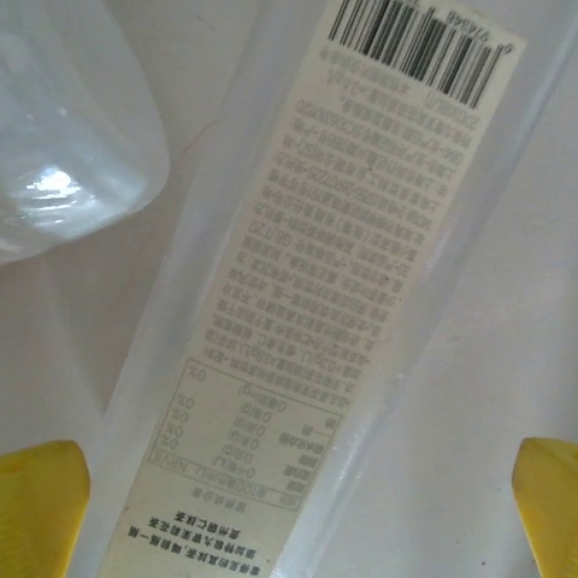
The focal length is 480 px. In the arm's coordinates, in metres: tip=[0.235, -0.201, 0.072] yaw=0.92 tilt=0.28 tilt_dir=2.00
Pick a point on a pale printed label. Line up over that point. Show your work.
Pale printed label: at (316, 302)
Where the gripper would land: (299, 464)
Gap right in the image: about 0.003 m
Gap up in the image: about 0.034 m
Image right, in the arm's axes = (cos(yaw), sin(yaw)) = (cos(0.92), sin(0.92)) = (0.606, 0.796)
Image up, in the arm's axes = (-sin(yaw), cos(yaw)) = (-0.796, 0.606)
Move = gap right * image right + gap up * image up = 0.003 * (0.606, 0.796) + 0.034 * (-0.796, 0.606) = (-0.025, 0.023) m
New position = tip + move = (0.235, -0.201) + (-0.025, 0.023) = (0.210, -0.178) m
Length of the move = sqrt((-0.025)^2 + 0.023^2) = 0.034 m
Lined up before the move (within 0.02 m)? 0.034 >= 0.02, so no
